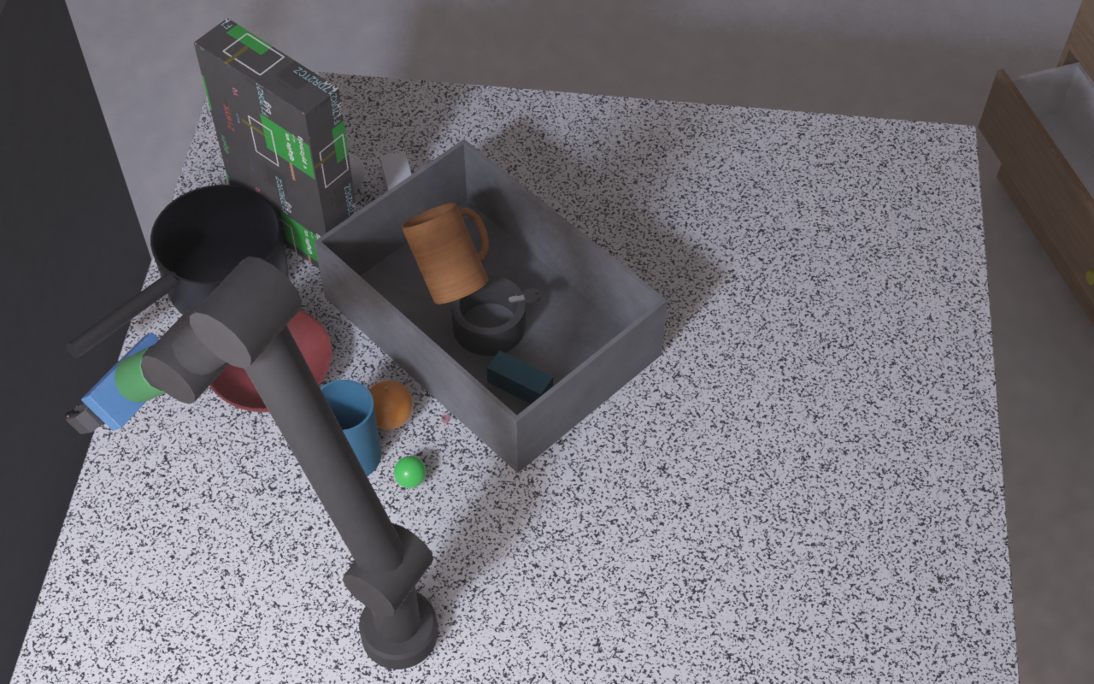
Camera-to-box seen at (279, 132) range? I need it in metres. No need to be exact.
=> From where the picture was taken, the box seen at (279, 132) is about 1.9 m away.
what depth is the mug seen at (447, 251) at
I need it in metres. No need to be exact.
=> The distance from the camera to the mug seen at (447, 251) is 1.9 m.
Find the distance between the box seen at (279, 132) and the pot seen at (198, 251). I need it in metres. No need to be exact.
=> Straight-line distance, the box seen at (279, 132) to the pot seen at (198, 251): 0.3 m.
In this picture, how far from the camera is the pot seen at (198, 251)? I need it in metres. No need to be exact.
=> The camera sees the pot seen at (198, 251) at a depth of 2.1 m.
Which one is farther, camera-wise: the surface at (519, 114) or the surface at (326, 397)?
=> In this photo, of the surface at (519, 114) and the surface at (326, 397), the more distant one is the surface at (519, 114).
